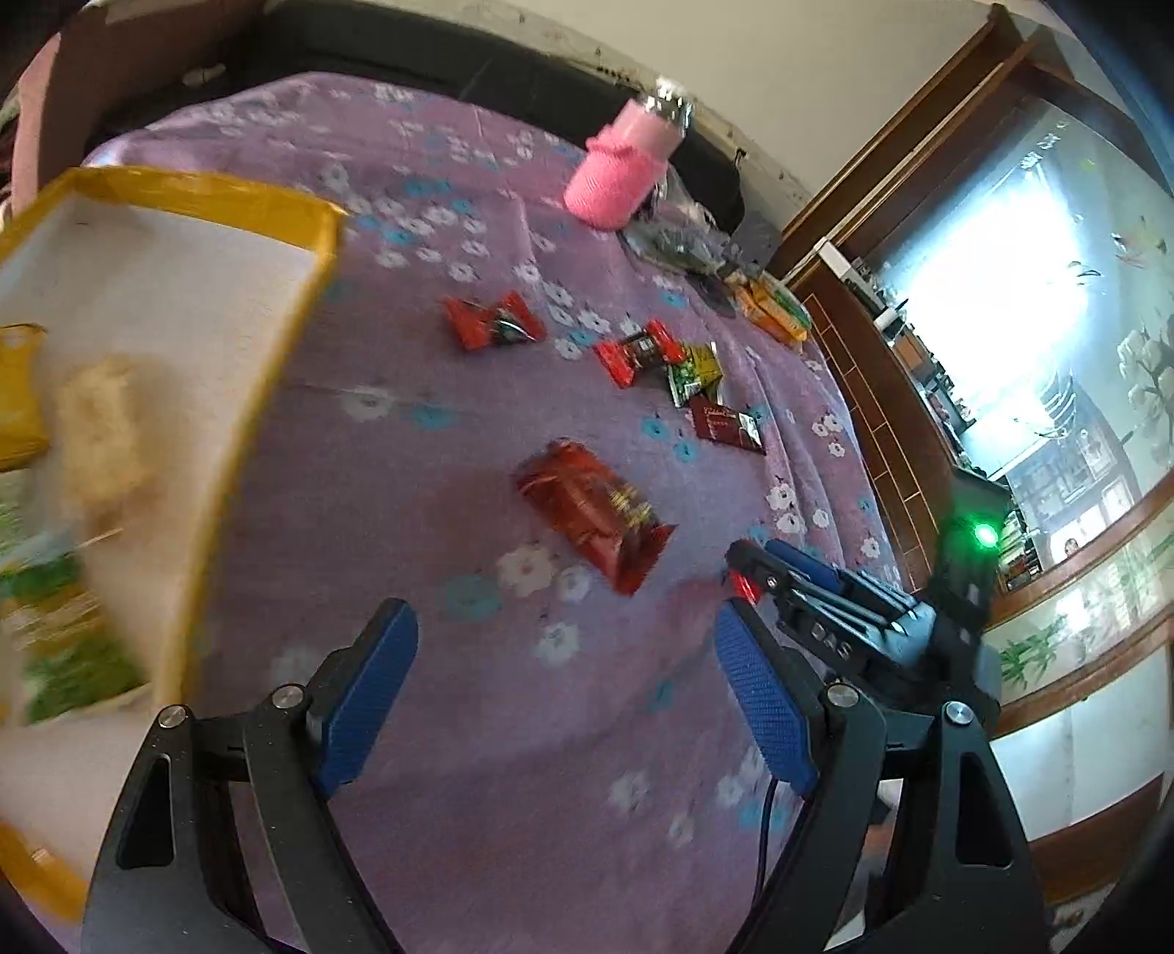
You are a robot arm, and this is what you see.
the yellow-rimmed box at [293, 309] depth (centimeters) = 14.2
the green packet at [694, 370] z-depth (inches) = 12.5
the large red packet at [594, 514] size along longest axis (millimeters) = 75
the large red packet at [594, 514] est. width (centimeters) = 3.8
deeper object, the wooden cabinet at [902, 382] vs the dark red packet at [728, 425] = wooden cabinet
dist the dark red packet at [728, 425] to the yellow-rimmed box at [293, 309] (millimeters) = 298
